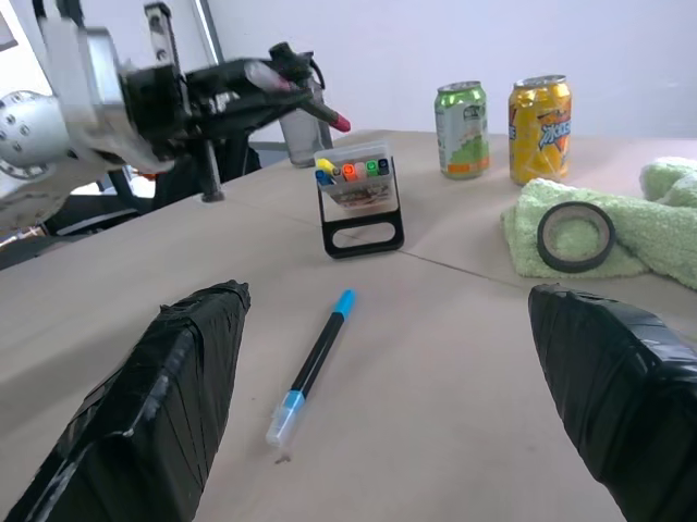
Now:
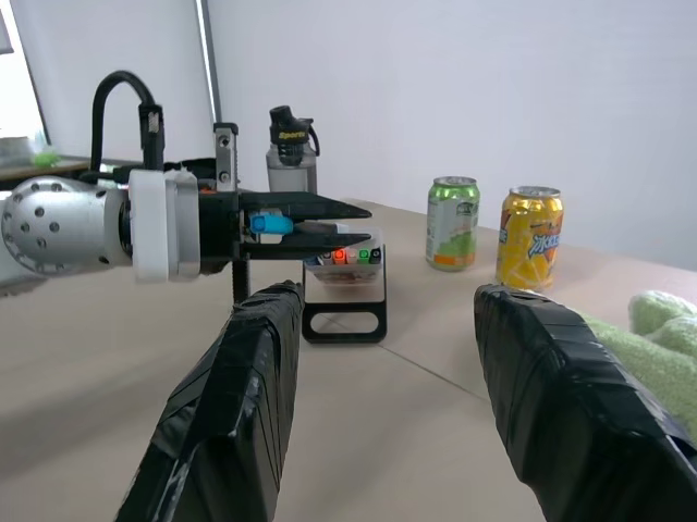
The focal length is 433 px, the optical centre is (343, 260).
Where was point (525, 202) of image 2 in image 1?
[530, 93]
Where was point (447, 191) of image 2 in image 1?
[452, 98]
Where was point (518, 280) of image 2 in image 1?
[533, 174]
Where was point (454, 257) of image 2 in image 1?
[468, 163]
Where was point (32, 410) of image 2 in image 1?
[101, 341]
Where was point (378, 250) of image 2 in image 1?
[385, 160]
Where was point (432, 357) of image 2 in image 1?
[449, 253]
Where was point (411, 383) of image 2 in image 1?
[429, 277]
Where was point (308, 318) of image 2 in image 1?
[329, 235]
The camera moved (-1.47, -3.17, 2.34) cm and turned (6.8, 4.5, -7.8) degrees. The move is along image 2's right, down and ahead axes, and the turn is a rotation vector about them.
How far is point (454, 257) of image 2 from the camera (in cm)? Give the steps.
Match in image 1: (468, 163)
Lens distortion: small
Corrected for the turn = (468, 163) rotated by (-6.8, -4.5, 7.8) degrees = (438, 232)
Parallax in y = 232 - 257 = -25 px
Pixels from centre = 232 - 260 = -28 px
Depth = (focal length * move down - pixels from centre * move ahead) / parallax = (433 * (-3.17) - (-28) * 2.34) / (-25) = (-1372.61 - (-65.52)) / (-25) = -1307.09 / (-25) = 52.3 cm
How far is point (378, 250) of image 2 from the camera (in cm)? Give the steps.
Match in image 1: (385, 160)
Lens distortion: small
Corrected for the turn = (385, 160) rotated by (-6.8, -4.5, 7.8) degrees = (360, 217)
Parallax in y = 217 - 250 = -33 px
Pixels from centre = 217 - 260 = -43 px
Depth = (focal length * move down - pixels from centre * move ahead) / parallax = (433 * (-3.17) - (-43) * 2.34) / (-33) = (-1372.61 - (-100.62)) / (-33) = -1271.99 / (-33) = 38.5 cm
